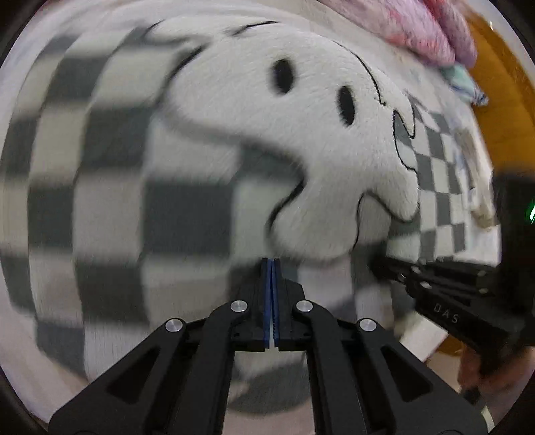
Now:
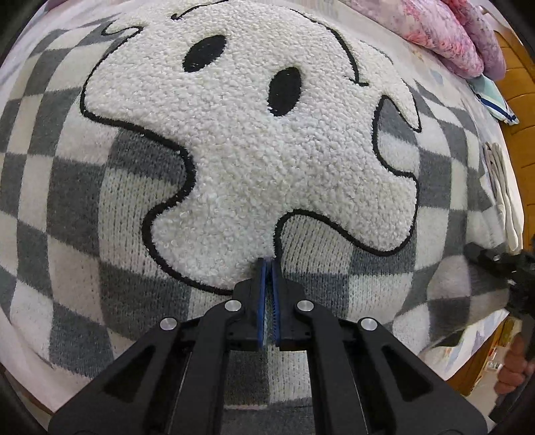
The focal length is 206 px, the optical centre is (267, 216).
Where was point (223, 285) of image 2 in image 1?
[329, 182]
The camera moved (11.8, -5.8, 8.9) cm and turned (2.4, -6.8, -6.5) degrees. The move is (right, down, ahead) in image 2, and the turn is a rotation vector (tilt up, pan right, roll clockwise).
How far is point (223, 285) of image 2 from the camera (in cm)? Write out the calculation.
Same point in image 1: (329, 182)
Lens distortion: small
With the camera's turn undone = (329, 182) rotated by (-2.4, 6.8, 6.5) degrees = (359, 198)
Shift in x = 359 - 223 = 136 px
Pixels from centre = 359 - 267 = 92 px
Depth = (focal length * move right - pixels from centre * move ahead) / shift = (206 * 11.8 - 92 * 8.9) / 136 = (2430.8 - 818.8) / 136 = 1612 / 136 = 11.9 cm
